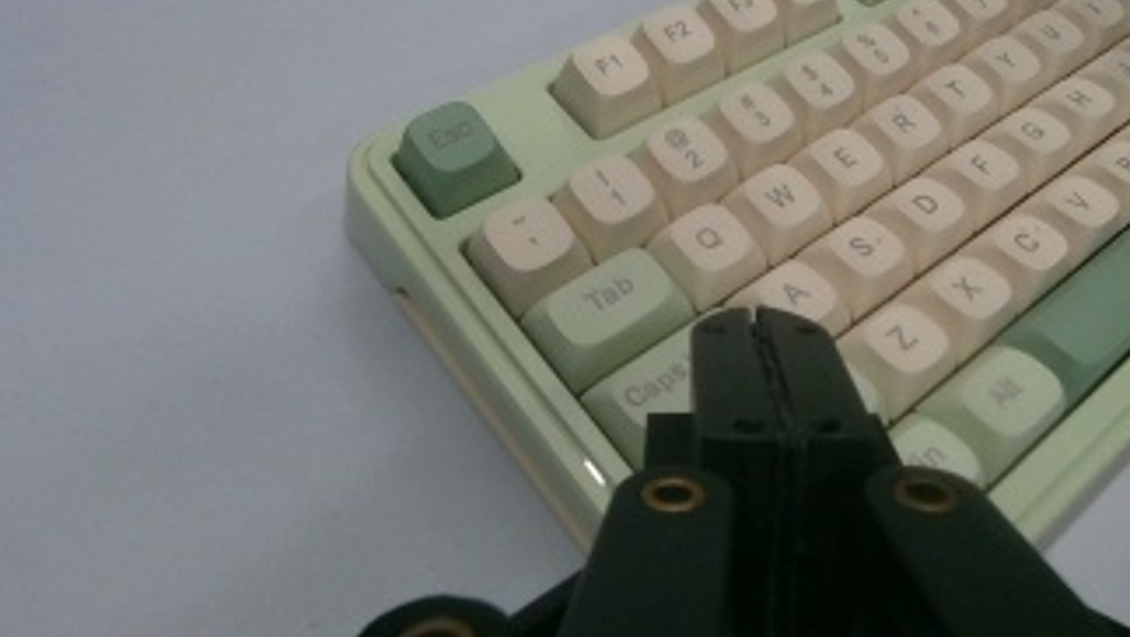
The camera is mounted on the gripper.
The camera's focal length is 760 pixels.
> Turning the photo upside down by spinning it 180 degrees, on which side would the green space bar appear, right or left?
left
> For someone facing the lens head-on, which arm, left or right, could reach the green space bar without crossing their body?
left
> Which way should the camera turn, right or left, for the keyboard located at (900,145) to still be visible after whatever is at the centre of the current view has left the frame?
right
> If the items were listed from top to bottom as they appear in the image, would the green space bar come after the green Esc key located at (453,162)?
yes
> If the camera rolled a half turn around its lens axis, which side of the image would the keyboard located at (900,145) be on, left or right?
left
